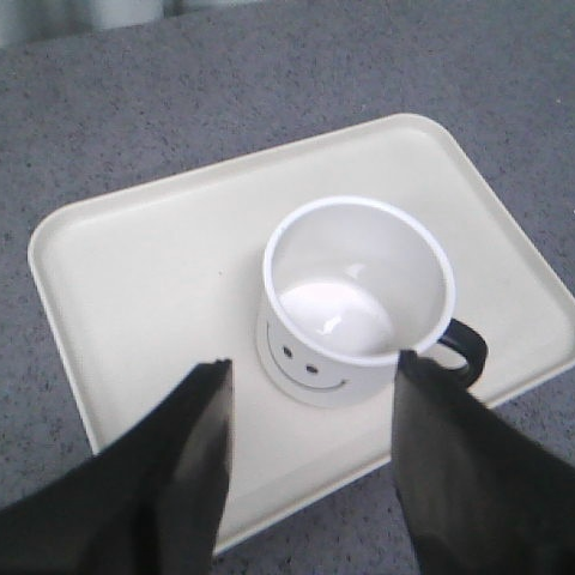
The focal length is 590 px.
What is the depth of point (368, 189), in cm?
42.1
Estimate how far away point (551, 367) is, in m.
0.37
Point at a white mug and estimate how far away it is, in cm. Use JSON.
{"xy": [359, 286], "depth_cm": 35.4}
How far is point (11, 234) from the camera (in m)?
0.36
